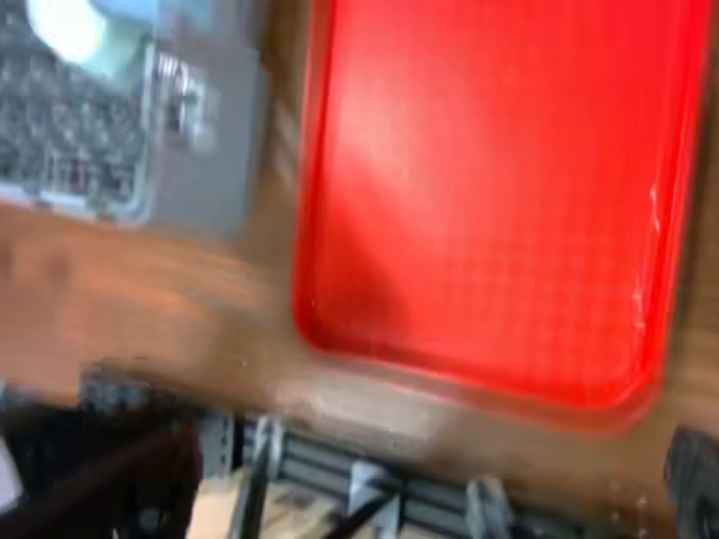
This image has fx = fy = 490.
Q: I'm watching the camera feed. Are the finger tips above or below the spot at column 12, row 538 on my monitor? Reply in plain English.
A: The finger tips appear above the spot at column 12, row 538 in the 2D image.
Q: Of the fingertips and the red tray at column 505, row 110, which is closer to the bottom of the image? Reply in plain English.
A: The fingertips are nearer the bottom of the image than the red tray at column 505, row 110.
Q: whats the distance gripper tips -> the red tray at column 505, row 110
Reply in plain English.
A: About 31.8 centimeters.
